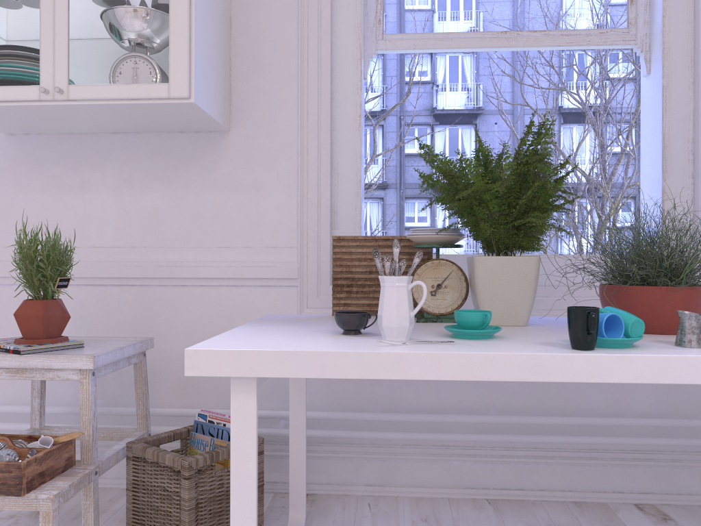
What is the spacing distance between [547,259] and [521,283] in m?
0.66

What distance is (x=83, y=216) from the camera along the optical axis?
217 cm

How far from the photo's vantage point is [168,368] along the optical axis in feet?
7.04

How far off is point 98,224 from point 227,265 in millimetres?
496

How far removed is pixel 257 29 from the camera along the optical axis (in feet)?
6.96

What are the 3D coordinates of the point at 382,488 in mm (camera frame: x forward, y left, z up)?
(2028, -106, -753)

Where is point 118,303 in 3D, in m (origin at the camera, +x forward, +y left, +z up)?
(2.16, 0.83, -0.14)

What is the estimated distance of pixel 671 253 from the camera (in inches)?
53.9

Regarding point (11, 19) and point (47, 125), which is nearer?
point (11, 19)

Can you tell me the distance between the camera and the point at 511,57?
5349 millimetres

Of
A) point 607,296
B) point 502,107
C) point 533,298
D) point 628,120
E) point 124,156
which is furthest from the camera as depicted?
point 628,120

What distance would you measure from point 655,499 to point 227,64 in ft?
6.64

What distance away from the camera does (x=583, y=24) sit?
7.18ft

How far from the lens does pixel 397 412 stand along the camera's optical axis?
2.09 meters

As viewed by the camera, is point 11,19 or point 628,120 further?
point 628,120

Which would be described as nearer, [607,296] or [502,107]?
[607,296]

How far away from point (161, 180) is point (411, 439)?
4.07ft

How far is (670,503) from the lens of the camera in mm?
1951

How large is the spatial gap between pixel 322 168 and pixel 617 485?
1449 millimetres

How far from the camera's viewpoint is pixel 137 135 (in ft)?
7.06

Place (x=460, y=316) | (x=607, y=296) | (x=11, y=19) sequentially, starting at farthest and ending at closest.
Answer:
(x=11, y=19) → (x=607, y=296) → (x=460, y=316)

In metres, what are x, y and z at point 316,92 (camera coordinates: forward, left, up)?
(2.10, 0.12, 0.59)

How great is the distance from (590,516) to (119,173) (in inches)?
75.8
